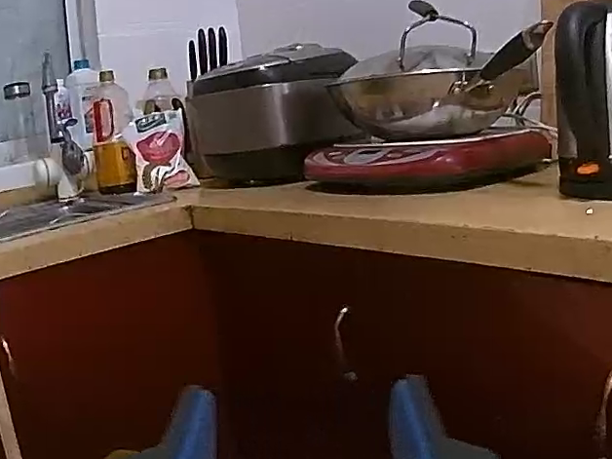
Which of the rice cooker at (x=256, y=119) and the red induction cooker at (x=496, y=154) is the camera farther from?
The rice cooker
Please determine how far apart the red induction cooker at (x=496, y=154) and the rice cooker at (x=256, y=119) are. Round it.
42 cm
